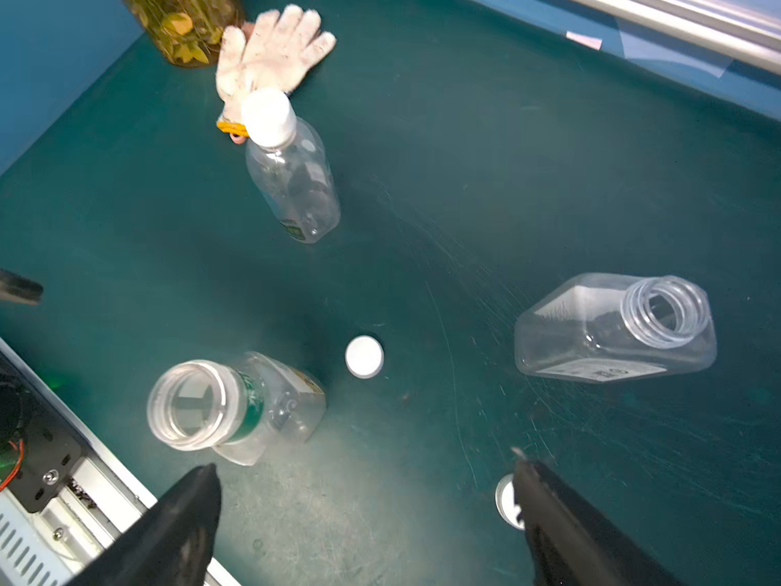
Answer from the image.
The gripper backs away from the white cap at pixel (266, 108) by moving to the right.
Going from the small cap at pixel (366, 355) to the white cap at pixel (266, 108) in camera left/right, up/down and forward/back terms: 7.9 cm to the left, 19.5 cm up and 9.4 cm back.
